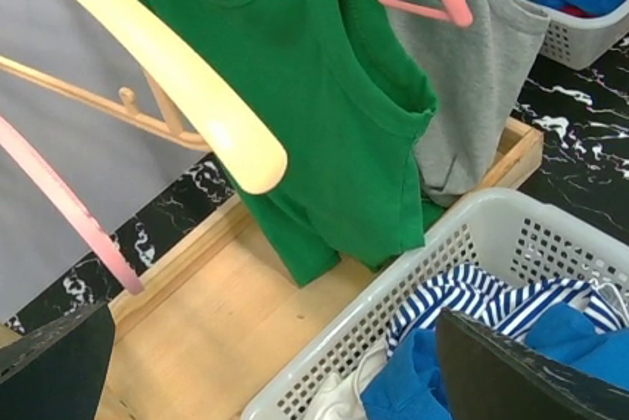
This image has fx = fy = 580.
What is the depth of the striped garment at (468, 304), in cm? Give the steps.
Actual size: about 16.1 cm
Endpoints: (395, 313), (600, 290)
Size in pixels = sqrt((600 - 395)^2 + (313 - 290)^2) = 206 px
Depth = focal length * actual size / size in pixels = 580 * 16.1 / 206 = 45.3 cm
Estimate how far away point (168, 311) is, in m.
0.706
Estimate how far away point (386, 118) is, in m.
0.423
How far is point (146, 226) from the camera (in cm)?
80.7
